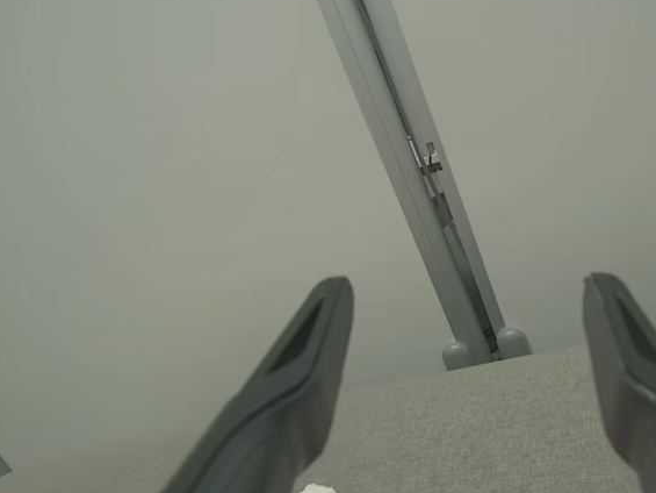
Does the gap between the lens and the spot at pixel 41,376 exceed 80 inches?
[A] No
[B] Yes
A
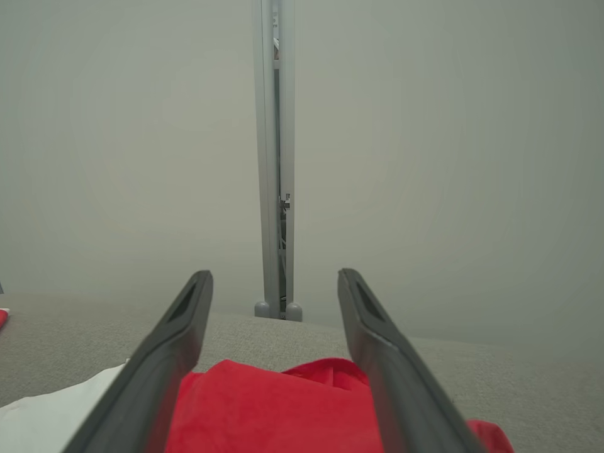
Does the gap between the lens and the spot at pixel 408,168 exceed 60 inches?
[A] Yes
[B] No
B
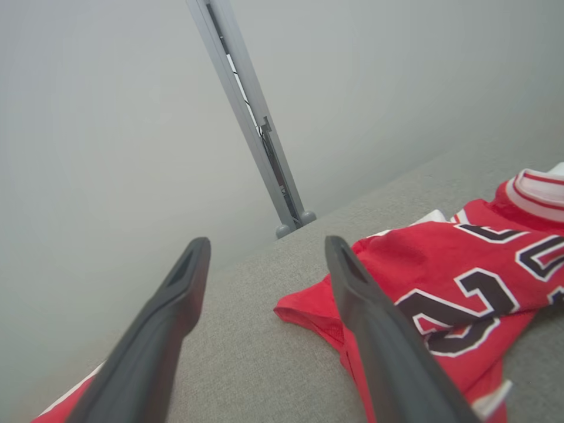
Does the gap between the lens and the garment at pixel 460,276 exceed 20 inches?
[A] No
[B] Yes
A
